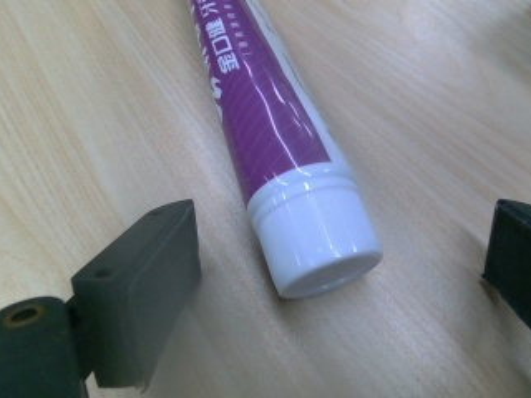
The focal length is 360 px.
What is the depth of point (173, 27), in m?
0.154
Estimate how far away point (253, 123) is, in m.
0.089
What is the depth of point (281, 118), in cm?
8.9
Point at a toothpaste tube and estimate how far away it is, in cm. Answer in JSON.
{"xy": [321, 247], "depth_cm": 7.6}
